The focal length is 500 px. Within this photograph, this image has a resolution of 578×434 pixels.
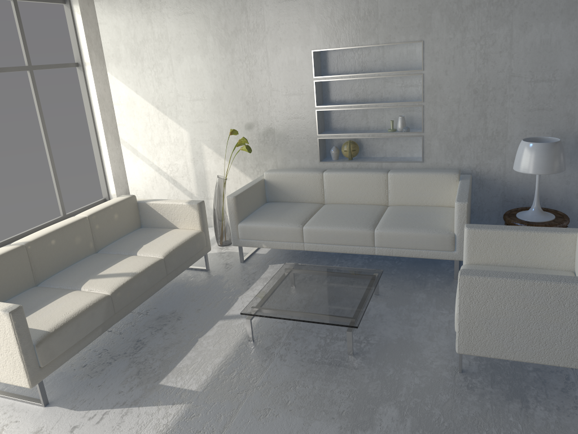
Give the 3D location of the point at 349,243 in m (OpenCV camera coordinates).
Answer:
(0.46, 0.21, 3.84)

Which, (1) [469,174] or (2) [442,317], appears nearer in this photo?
(2) [442,317]

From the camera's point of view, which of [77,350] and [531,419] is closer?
[531,419]

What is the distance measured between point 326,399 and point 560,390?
1141mm

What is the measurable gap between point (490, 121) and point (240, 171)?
2306mm

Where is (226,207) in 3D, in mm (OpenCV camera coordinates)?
(-577, -91, 4631)

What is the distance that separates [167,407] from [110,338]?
908 millimetres

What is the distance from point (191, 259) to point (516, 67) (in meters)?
2.89

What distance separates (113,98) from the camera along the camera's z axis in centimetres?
519

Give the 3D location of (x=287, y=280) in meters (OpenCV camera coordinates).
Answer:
(-0.01, 0.44, 3.43)

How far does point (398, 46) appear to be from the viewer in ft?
14.0

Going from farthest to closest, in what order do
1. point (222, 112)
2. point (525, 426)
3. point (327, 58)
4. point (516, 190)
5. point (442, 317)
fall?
point (222, 112) → point (327, 58) → point (516, 190) → point (442, 317) → point (525, 426)

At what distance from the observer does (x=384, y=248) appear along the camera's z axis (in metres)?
3.77

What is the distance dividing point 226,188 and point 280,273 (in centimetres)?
176

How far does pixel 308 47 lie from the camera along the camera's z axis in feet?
14.2

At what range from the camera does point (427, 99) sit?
13.5 feet

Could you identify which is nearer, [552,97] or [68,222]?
[68,222]

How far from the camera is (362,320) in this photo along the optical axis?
3213 mm

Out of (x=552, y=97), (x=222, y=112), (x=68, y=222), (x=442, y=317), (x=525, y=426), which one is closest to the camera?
(x=525, y=426)

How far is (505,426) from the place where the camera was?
7.36ft

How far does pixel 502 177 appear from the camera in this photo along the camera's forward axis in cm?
409

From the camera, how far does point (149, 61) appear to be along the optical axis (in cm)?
491

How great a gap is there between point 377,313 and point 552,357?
114cm
